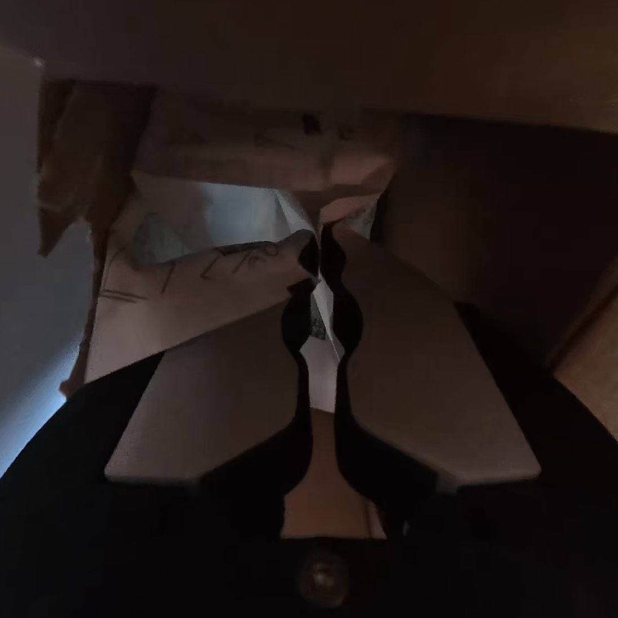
Q: Of the spot at (133, 315) and the spot at (91, 448), which is a longer way from the camera?
[A] the spot at (91, 448)
[B] the spot at (133, 315)
A: B
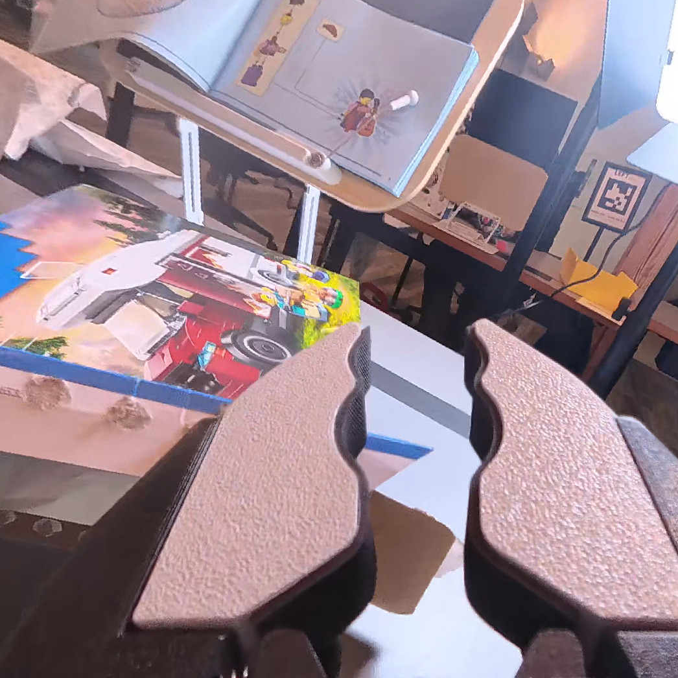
Q: Of the colourful toy set box at (101, 292) and the open instruction booklet at (310, 56), which is a longer way from the camera?
[A] the colourful toy set box
[B] the open instruction booklet
A: B
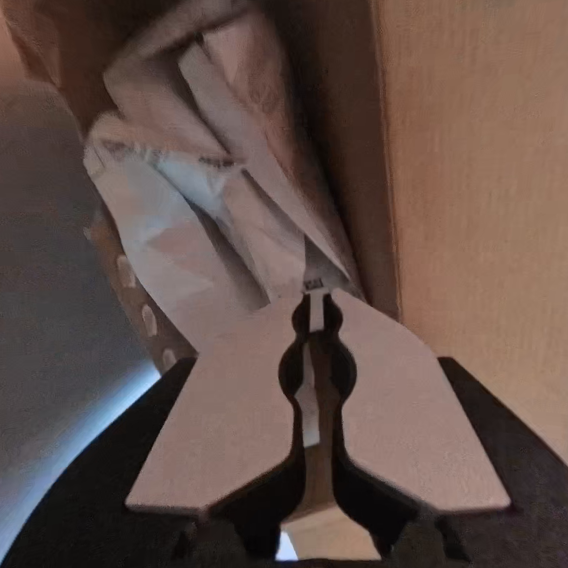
Q: Of the white paper bag at (206, 176) and the brown cardboard box at (484, 156), which is a longer way from the camera?
[A] the brown cardboard box
[B] the white paper bag
A: B
